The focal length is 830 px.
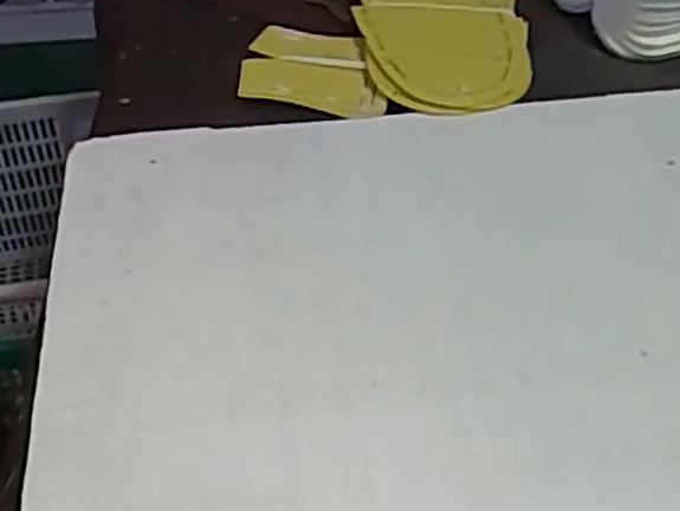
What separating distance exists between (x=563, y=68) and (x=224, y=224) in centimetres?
23.8

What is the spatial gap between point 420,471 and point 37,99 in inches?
45.96

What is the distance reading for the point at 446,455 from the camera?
0.297 meters

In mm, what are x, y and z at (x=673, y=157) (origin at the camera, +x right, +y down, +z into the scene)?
(169, -49, 432)

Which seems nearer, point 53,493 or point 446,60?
point 53,493

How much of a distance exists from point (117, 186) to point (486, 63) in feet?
0.739

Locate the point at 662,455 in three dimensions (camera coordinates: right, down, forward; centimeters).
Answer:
(11.5, 7.1, 29.9)

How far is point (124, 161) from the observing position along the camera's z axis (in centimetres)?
41.3

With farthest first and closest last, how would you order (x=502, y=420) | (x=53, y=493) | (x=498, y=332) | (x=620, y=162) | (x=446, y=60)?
(x=446, y=60) > (x=620, y=162) > (x=498, y=332) > (x=502, y=420) > (x=53, y=493)

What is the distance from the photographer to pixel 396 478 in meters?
0.288

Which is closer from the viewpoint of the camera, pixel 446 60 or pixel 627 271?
pixel 627 271

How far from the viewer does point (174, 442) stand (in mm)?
292

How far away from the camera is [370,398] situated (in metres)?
0.313

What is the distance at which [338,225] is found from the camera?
383 millimetres

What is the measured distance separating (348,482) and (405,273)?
0.104 meters

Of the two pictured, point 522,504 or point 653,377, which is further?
point 653,377

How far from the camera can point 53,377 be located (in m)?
0.317

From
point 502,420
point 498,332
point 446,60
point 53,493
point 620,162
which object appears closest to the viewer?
point 53,493

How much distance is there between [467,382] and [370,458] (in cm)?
5.3

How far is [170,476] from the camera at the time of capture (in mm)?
283

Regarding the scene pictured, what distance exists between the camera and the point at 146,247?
36.8cm

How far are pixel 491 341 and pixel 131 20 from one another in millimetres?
402

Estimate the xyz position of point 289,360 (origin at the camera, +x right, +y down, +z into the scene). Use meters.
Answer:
(-0.020, 0.041, 0.322)
